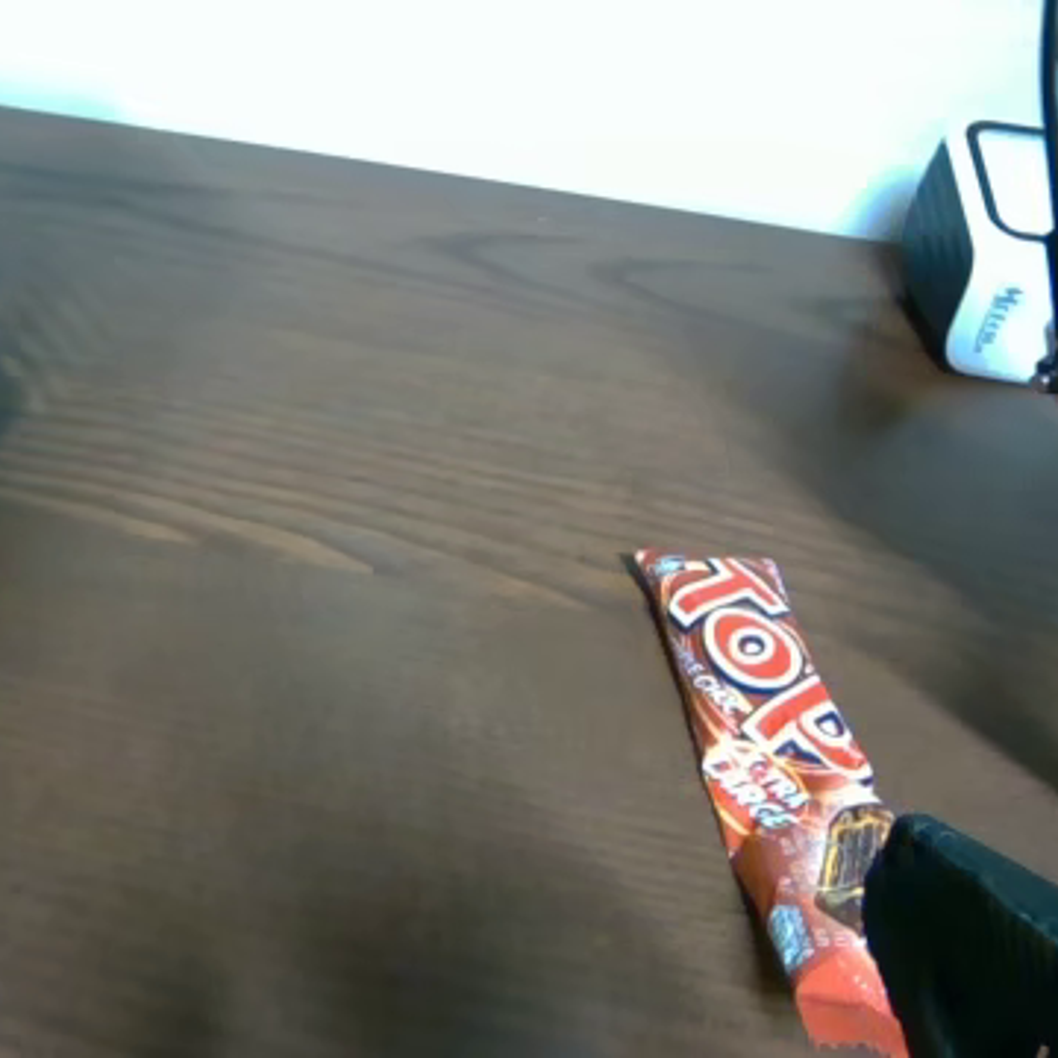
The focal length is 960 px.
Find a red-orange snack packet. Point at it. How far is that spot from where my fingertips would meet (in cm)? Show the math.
Where the fingertips would meet: pixel (391, 868), depth ≈ 9.5 cm
Red-orange snack packet: pixel (803, 818), depth ≈ 24.5 cm
Ahead = object depth - fingertip depth = 24.5 - 9.5 = 15.0 cm
Right of the fingertips ≈ 10.5 cm
Down from the fingertips ≈ 4.1 cm
Distance = sqrt(ahead^2 + right^2 + down^2) = sqrt(15.0^2 + 10.5^2 + 4.1^2) = 18.8 cm
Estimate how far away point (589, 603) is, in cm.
32.4
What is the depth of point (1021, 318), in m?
0.446
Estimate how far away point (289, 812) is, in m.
0.254
